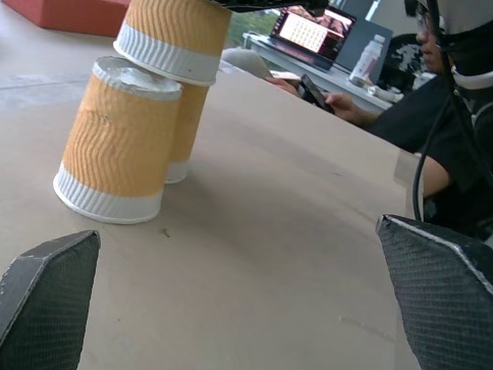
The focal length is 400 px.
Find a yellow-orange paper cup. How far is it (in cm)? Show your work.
Pixel: (111, 175)
Edges: (98, 219), (149, 72)
Span in the image = sqrt((149 - 98)**2 + (219 - 72)**2) = 156 px
True span ~ 9.3 cm
Distance = focal length * true span / span in the image = 400 * 9.3 / 156 = 23.8 cm
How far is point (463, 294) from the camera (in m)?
0.07
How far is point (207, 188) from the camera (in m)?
0.32
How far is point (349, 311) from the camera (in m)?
0.25
